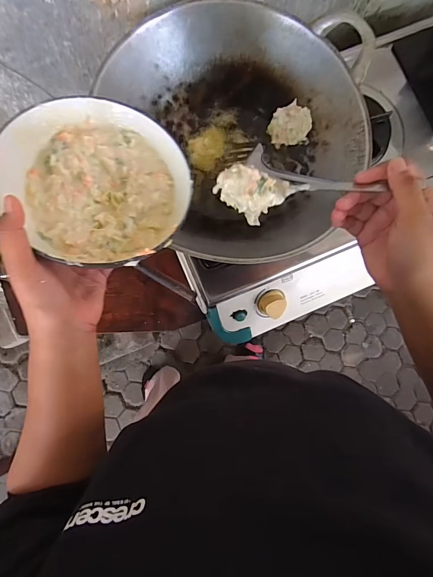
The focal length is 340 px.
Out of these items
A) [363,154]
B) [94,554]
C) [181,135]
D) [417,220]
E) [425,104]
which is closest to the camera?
[417,220]

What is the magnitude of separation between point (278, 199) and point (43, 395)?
0.285 m

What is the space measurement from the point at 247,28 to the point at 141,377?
1226 mm

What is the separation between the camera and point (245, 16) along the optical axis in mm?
522

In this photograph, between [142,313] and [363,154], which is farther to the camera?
[142,313]

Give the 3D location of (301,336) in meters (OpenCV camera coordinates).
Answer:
(0.383, 0.222, 1.518)

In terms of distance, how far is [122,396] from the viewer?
55.23 inches

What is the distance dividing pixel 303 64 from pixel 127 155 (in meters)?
0.342

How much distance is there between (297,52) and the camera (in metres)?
0.532

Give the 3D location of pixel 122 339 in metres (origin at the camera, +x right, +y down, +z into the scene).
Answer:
(-0.396, 0.222, 1.404)

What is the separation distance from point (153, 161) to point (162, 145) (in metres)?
0.019

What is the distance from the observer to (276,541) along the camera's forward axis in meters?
0.322

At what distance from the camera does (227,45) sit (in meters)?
0.542

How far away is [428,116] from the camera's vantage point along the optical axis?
2.237 feet

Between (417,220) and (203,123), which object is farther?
(203,123)

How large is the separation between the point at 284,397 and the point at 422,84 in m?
0.673

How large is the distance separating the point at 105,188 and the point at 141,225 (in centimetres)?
6.1

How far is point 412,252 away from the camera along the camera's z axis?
0.980 feet

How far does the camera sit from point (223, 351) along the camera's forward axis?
4.778 ft

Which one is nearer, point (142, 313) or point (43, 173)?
point (43, 173)

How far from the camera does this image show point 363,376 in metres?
1.537

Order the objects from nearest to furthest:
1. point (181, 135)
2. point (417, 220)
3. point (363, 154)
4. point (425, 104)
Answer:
1. point (417, 220)
2. point (363, 154)
3. point (181, 135)
4. point (425, 104)

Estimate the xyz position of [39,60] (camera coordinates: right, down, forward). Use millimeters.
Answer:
(-260, -331, 529)
